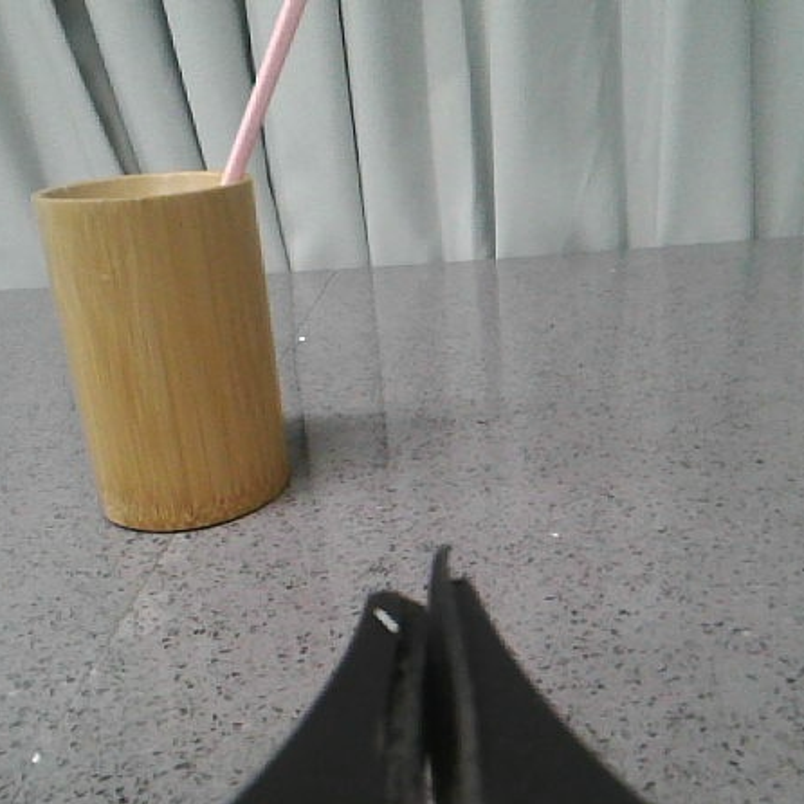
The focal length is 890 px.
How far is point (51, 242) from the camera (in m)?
0.321
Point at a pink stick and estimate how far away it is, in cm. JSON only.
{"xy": [251, 116], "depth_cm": 34.4}
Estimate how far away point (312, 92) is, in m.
0.715
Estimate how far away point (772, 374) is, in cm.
46.0
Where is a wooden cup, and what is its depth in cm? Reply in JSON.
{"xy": [154, 253], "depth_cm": 31.3}
